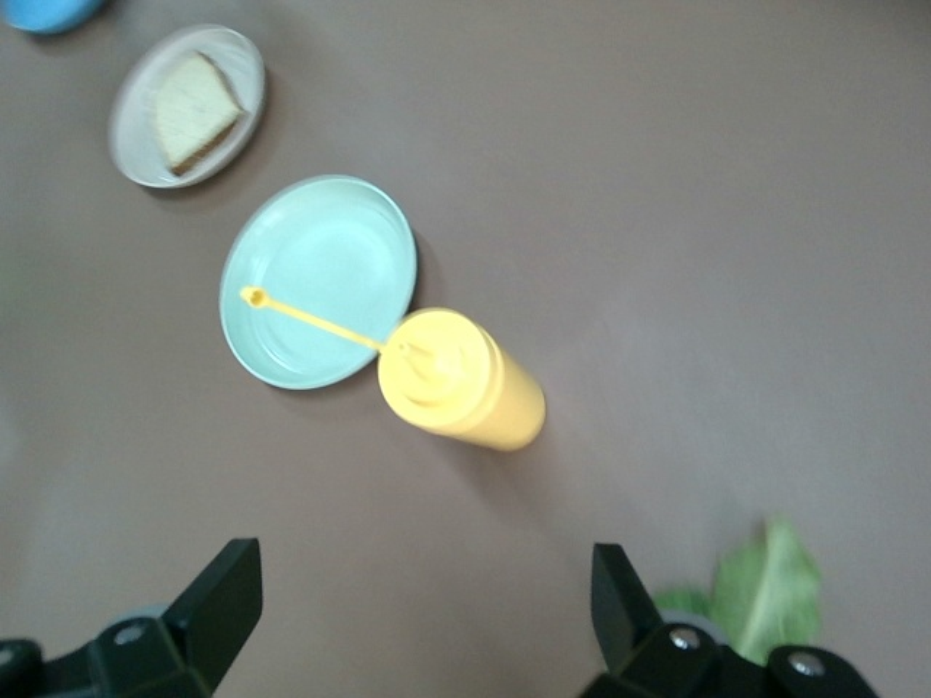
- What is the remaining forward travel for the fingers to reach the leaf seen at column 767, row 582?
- The leaf seen at column 767, row 582 is 168 mm ahead.
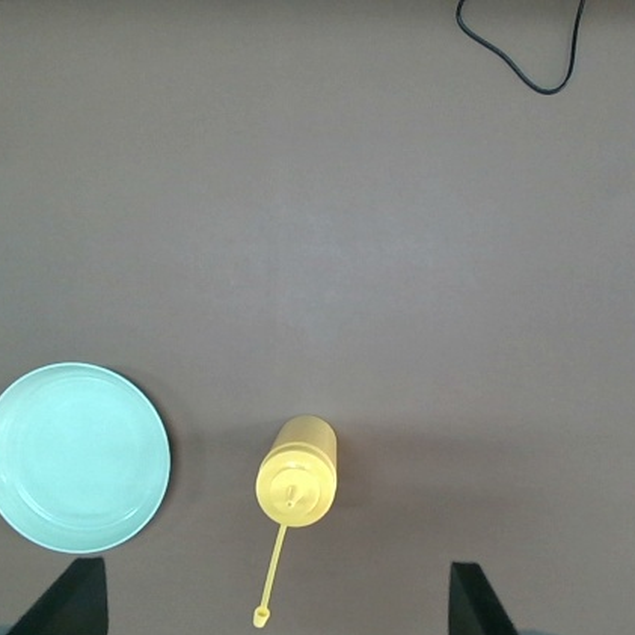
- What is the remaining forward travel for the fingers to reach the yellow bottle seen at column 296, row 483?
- The yellow bottle seen at column 296, row 483 is 274 mm ahead.
